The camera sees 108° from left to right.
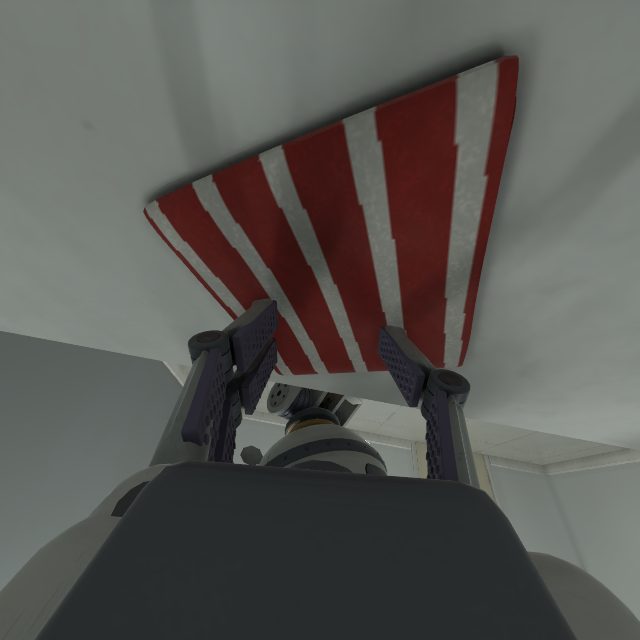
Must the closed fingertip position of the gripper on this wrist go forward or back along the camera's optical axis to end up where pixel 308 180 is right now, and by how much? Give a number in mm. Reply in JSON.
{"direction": "back", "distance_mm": 42}

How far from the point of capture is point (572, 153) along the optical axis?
0.259ft

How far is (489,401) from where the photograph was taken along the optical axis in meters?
0.216

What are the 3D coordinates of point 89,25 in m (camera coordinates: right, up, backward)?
(-0.073, 0.093, -0.073)

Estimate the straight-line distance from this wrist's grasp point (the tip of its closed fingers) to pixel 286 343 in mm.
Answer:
59

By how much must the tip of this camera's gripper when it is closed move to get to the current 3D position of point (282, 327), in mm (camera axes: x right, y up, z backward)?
(-32, 10, -36)

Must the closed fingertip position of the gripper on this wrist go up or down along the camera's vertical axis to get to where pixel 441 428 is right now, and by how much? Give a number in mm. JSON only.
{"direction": "down", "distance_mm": 18}

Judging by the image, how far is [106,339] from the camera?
0.770ft

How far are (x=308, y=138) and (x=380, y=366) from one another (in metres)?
0.151

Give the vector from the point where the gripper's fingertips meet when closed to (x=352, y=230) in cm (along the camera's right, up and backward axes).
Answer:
(0.9, 5.6, 2.8)

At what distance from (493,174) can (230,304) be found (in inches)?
5.75

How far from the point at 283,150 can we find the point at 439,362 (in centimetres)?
16.0

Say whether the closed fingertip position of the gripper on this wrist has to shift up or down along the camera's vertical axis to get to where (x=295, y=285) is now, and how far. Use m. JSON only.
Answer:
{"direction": "up", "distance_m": 0.036}

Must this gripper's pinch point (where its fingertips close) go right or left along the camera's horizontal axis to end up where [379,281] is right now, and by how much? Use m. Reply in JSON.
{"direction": "right", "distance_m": 0.027}

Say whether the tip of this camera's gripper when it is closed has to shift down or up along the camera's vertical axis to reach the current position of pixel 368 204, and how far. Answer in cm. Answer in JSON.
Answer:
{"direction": "up", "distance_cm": 6.3}

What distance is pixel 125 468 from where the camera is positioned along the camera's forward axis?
162.8cm

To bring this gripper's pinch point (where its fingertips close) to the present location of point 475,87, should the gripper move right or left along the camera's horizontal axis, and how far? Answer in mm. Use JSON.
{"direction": "right", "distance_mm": 39}

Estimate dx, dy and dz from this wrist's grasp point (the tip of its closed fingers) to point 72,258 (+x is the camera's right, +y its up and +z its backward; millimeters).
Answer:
(-170, 56, -22)

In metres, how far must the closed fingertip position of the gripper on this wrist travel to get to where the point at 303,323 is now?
0.036

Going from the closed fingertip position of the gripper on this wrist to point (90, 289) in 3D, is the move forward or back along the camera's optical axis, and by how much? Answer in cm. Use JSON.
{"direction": "forward", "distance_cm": 4.4}
